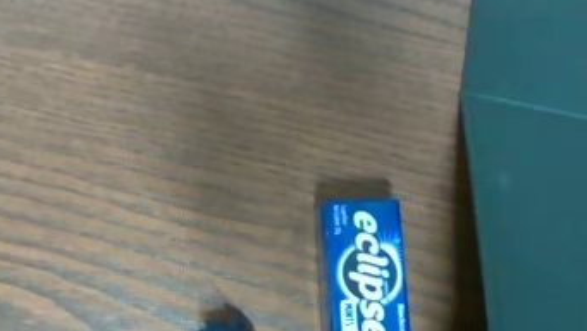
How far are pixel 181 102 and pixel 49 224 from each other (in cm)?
9.5

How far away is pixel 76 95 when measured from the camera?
29.6 cm

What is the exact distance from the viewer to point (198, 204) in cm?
28.9

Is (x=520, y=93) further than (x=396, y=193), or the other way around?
(x=520, y=93)

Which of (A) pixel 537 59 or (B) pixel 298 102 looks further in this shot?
(A) pixel 537 59

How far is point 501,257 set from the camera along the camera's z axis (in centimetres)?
25.0

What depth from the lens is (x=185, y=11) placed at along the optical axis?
1.040ft

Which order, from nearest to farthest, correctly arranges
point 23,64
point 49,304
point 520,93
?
point 49,304 → point 23,64 → point 520,93

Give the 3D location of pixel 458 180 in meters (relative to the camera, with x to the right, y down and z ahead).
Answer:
(0.087, 0.008, 0.310)

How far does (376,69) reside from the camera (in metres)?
0.321

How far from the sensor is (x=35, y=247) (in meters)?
0.273

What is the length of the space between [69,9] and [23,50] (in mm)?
35

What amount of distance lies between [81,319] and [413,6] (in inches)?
9.87

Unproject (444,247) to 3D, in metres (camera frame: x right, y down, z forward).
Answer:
(0.078, 0.043, 0.299)

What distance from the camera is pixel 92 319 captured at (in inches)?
10.51

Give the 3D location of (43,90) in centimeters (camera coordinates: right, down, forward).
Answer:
(-13.6, -4.1, 29.5)

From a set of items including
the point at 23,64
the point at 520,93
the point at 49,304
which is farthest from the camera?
the point at 520,93

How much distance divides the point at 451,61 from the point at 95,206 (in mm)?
212

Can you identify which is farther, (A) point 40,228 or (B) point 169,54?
(B) point 169,54

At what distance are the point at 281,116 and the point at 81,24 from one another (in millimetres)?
123

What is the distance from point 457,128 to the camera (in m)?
0.318

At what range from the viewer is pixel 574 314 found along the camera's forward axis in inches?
9.33

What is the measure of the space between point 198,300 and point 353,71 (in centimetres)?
15.1
